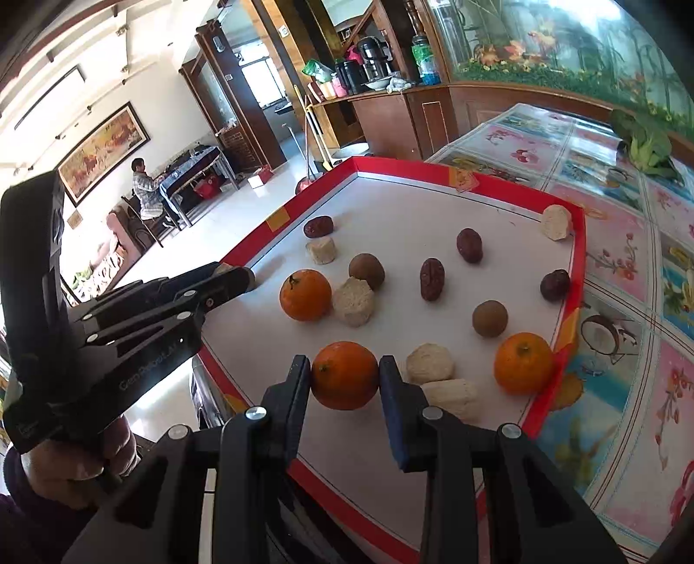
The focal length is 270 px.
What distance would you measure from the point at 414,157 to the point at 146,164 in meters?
4.30

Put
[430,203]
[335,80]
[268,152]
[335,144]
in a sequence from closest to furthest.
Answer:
[430,203] → [335,80] → [335,144] → [268,152]

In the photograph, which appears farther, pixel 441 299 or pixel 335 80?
pixel 335 80

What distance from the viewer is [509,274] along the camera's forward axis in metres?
0.16

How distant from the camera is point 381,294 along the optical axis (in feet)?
0.59

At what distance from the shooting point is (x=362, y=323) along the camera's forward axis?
0.550 ft

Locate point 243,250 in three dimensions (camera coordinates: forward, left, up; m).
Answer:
(0.242, 0.097, 0.041)

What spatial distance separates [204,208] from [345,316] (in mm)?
3796

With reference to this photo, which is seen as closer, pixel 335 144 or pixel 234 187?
pixel 335 144

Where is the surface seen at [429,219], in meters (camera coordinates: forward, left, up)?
(0.219, -0.074, 0.064)

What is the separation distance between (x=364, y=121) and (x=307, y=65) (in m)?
0.61

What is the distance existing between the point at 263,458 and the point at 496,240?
0.21 meters

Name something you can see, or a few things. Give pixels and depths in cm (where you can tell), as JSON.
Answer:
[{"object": "green leafy vegetable", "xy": [646, 143]}, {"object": "flowered cloth", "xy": [629, 243]}, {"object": "person", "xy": [145, 191], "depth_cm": 263.3}, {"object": "orange", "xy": [345, 375], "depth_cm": 10.8}]

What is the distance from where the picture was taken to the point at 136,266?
115.84 inches

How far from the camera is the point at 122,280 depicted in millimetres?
2848

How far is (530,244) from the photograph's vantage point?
0.17m

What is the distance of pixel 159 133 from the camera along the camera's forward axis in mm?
3026

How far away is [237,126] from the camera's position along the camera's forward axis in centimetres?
294.3
